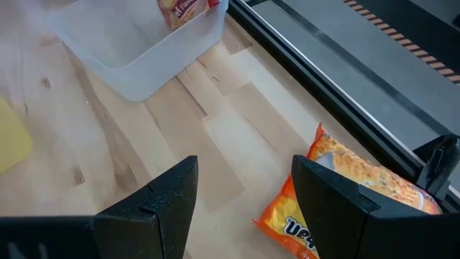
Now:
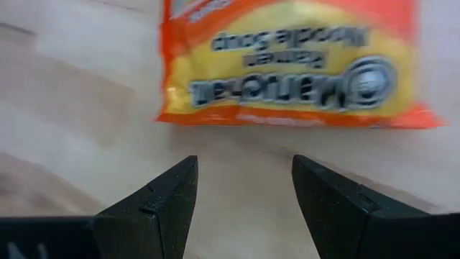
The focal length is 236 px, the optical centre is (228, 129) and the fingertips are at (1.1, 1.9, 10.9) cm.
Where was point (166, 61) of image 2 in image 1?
[281, 194]
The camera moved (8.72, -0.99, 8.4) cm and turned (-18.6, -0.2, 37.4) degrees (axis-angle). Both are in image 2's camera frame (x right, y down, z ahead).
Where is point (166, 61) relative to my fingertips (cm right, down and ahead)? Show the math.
Same point in image 1: (281, 194)
Lens distortion: small
Without the rotation = (281, 194) rotated by (18.6, 0.2, -37.4) degrees = (285, 76)
Disparity in x = 285 - 166 = 119 px
Pixels from centre = 285 - 228 = 57 px
Depth = (focal length · move right - pixels from centre · move ahead) / disparity = (236 · 8.72 - 57 · 8.4) / 119 = (2057.92 - 478.8) / 119 = 1579.12 / 119 = 13.3 cm
Right of the camera = (x - centre x) · depth / focal length = (166 - 228) · 13.3 / 236 = -3.5 cm
Down from the camera = (y - centre y) · depth / focal length = (61 - 129) · 13.3 / 236 = -3.8 cm
Offset = (right, down, depth) - fingertips = (-3.5, -3.8, 13.3) - (1.1, 1.9, 10.9) = (-4.6, -5.7, 2.4) cm
Between the fingers? no
